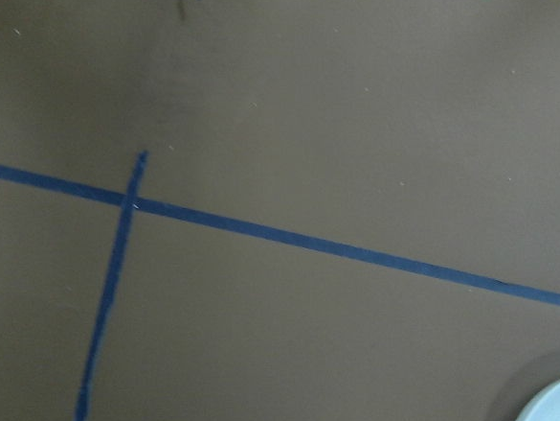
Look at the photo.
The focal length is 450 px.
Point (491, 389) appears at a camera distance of 354 mm.
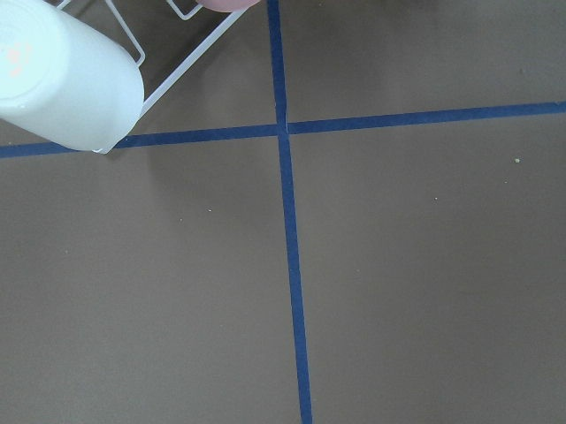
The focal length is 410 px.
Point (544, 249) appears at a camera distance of 351 mm.
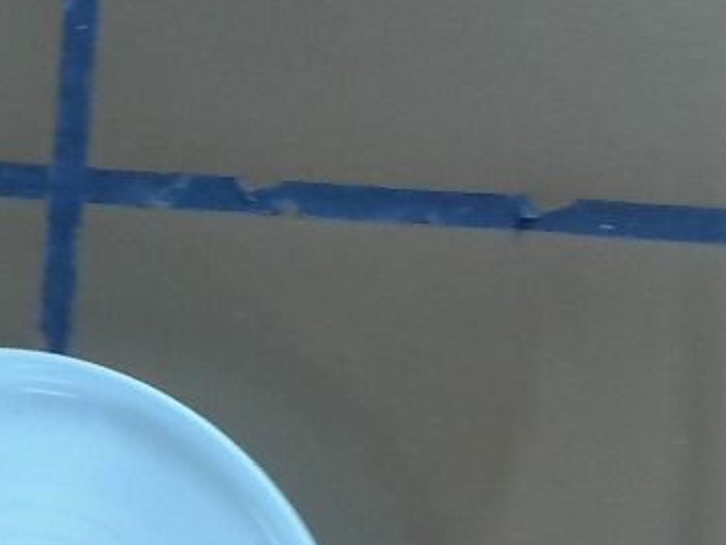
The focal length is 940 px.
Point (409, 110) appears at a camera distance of 258 mm.
